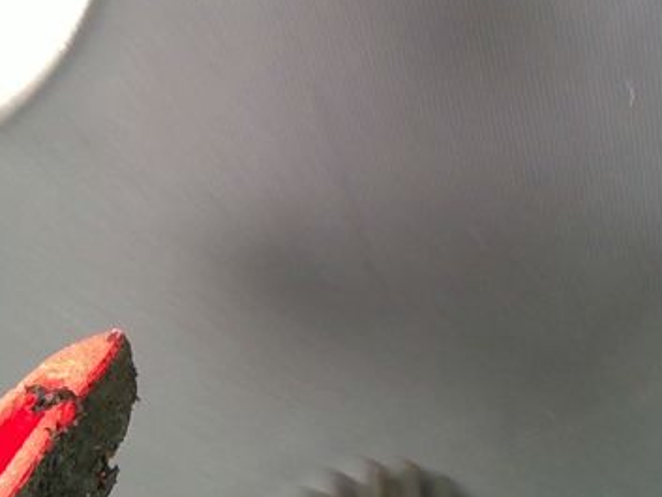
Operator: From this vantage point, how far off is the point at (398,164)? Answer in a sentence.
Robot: Looking through the camera, the point at (398,164) is about 16.1 cm away.
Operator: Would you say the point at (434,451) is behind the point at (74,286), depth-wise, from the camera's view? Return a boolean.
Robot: true
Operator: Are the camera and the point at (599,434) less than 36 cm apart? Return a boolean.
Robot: true
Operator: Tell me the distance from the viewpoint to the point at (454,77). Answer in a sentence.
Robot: From the look of it, the point at (454,77) is 15.0 cm from the camera.
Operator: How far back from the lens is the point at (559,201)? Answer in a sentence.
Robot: From where the picture was taken, the point at (559,201) is about 16.5 cm away.
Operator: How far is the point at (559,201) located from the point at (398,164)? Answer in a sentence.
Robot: The segment joining the point at (559,201) and the point at (398,164) has a length of 3.9 cm.
